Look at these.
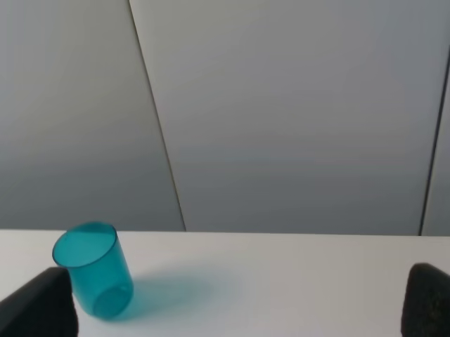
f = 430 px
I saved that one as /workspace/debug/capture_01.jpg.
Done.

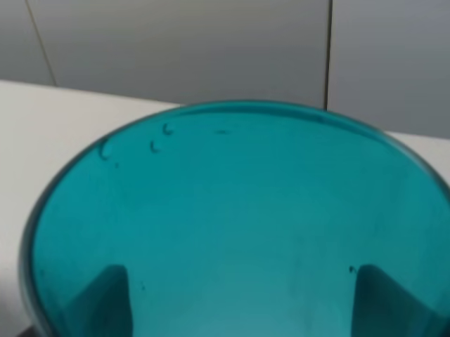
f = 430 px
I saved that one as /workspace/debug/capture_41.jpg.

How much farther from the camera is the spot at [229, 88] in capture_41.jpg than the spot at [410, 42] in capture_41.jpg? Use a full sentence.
Relative to the camera, the spot at [229, 88] in capture_41.jpg is deeper than the spot at [410, 42] in capture_41.jpg by 12.2cm.
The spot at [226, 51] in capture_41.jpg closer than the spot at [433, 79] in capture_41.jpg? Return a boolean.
false
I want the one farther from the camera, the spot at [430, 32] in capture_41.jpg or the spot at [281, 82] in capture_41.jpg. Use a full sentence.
Out of the spot at [430, 32] in capture_41.jpg and the spot at [281, 82] in capture_41.jpg, the one further from the camera is the spot at [281, 82] in capture_41.jpg.
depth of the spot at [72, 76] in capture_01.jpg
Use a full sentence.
Looking through the camera, the spot at [72, 76] in capture_01.jpg is about 65.3cm away.
